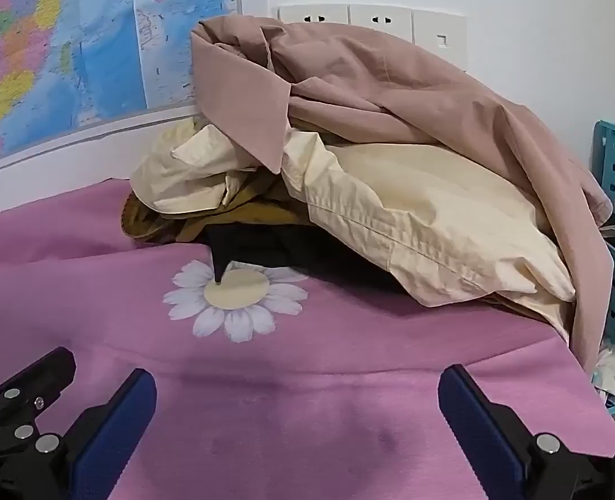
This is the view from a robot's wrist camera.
**Question:** How much distance separates the camera from the point at (265,280)? (in inches) Say it as you would aloud.
**Answer:** fourteen inches

**Question:** Less than 30 inches from the camera: is that where the point at (391,341) is?
**Answer:** yes

**Question:** Give the pixel coordinates of a dusty-pink garment. It may not be in the frame, in which case answer 'skip'.
**Answer:** (378,80)

